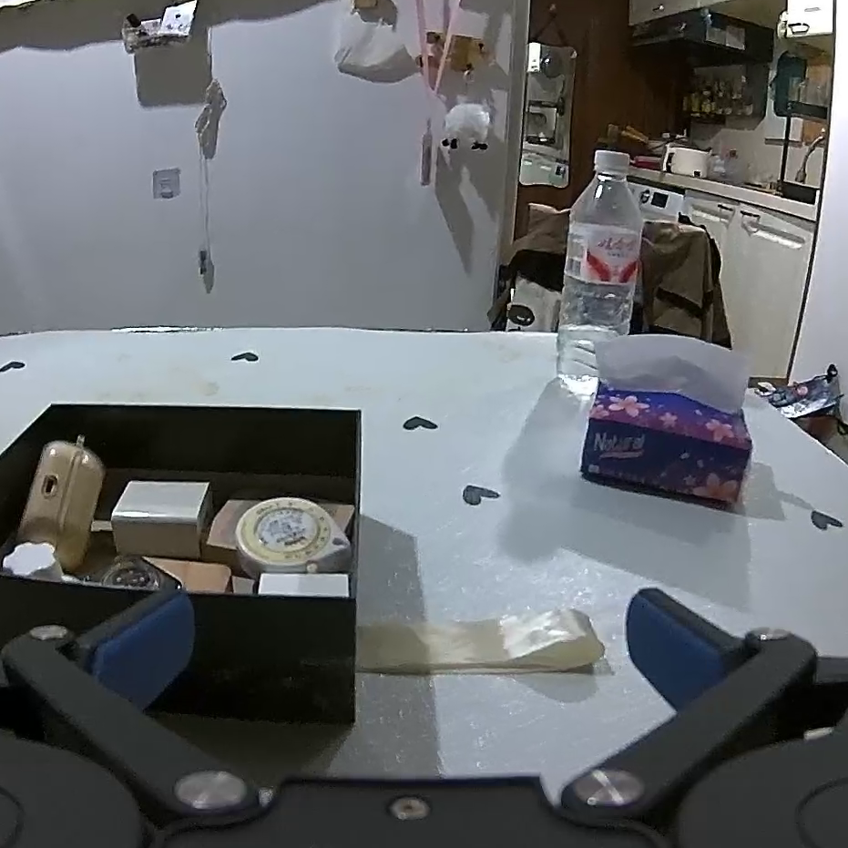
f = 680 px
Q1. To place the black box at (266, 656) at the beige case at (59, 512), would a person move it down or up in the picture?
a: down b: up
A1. b

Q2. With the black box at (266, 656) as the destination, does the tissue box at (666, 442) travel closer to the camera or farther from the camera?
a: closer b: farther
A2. a

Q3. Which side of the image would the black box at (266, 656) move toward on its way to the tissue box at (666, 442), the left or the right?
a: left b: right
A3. b

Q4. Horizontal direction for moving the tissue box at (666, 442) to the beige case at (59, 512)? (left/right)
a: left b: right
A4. a

